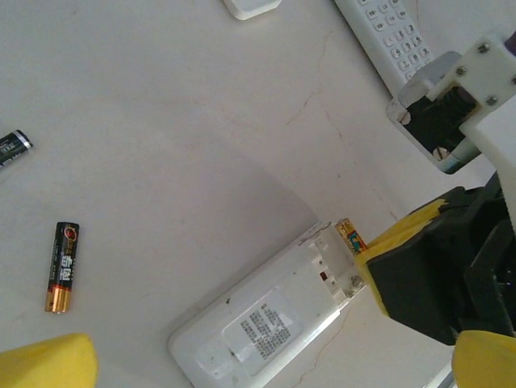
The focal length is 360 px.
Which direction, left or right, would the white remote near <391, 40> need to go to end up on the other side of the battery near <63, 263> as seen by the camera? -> left
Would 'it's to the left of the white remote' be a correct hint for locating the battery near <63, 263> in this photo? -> yes
